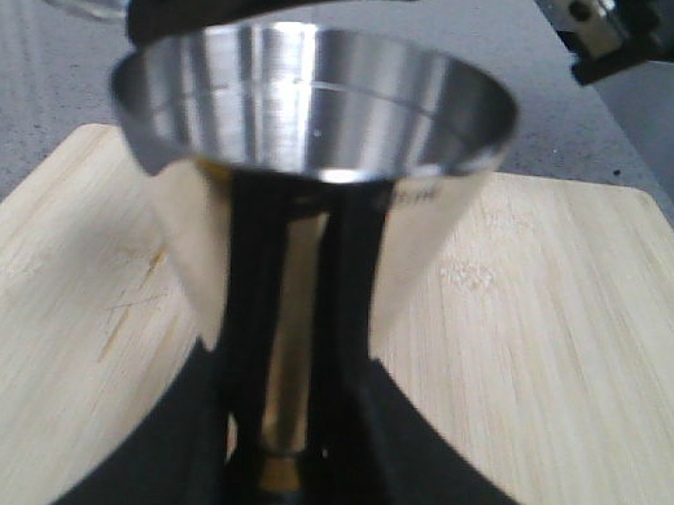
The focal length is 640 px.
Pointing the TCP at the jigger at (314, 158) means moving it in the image up.
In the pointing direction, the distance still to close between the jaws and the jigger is 2.6 cm.
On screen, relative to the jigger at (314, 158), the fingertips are lower.
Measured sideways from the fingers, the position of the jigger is 0.7 cm to the right.
